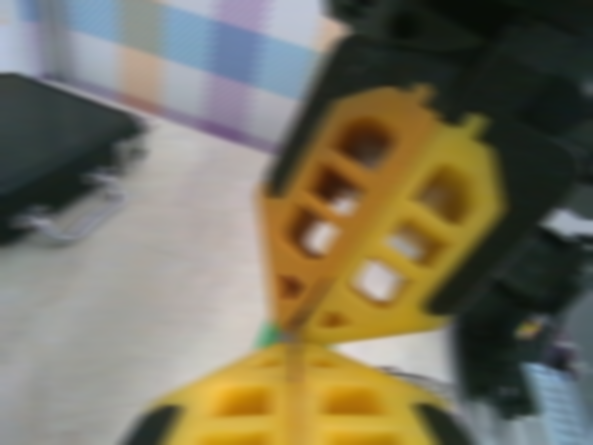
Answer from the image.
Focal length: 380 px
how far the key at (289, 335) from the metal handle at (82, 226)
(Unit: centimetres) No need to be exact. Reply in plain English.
I get 37 cm.

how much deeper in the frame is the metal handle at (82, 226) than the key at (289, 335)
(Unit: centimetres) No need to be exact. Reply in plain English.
by 29 cm

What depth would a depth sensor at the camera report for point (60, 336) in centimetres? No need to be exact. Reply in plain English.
I'd estimate 30 cm.

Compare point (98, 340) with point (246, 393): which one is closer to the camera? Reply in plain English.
Point (246, 393).

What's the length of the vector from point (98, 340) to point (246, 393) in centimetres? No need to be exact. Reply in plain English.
Around 28 cm.

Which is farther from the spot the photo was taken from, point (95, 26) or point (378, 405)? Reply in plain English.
Farther: point (95, 26)

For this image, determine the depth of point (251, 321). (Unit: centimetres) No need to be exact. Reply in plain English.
Somewhere near 36 cm.

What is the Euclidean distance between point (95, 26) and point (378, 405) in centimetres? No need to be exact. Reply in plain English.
Roughly 81 cm in a straight line.

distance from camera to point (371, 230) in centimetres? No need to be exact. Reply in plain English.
Estimated at 8 cm.

